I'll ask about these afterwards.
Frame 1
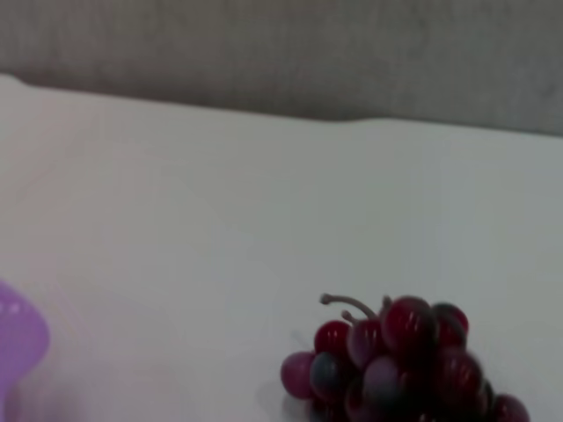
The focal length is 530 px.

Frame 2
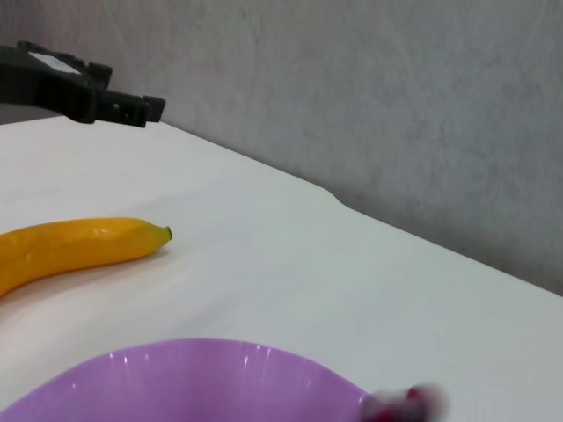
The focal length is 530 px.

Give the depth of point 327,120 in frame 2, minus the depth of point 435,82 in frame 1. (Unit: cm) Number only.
18.3

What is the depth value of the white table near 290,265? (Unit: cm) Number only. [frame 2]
49.0

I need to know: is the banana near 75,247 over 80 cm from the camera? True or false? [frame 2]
False.

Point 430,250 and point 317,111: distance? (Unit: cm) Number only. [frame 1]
22.6

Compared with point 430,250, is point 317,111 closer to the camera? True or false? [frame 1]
False.

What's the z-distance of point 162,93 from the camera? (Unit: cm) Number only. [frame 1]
55.5

